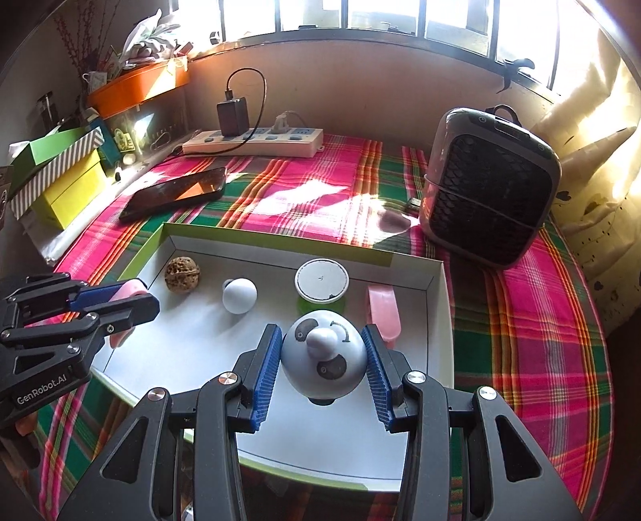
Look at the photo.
Range to the white knob at [239, 295]?
=> Roughly 6 inches.
Is the grey heater at [486, 188] located more distant from the camera compared to the grey panda-faced ball at [324, 356]?
=> Yes.
Which is farther out, the surface at [192, 304] or the pink clip at [383, 308]?
=> That would be the surface at [192, 304].
what is distance of the charger at [232, 118] to the camera
=> 13 inches, roughly.
Work out how far the walnut at [181, 275] is from the grey panda-faced ball at [324, 356].
=> 5 inches or so.
At what distance from the camera does the white-topped green-based cap at [321, 281] appear?
=> Roughly 6 inches from the viewpoint.
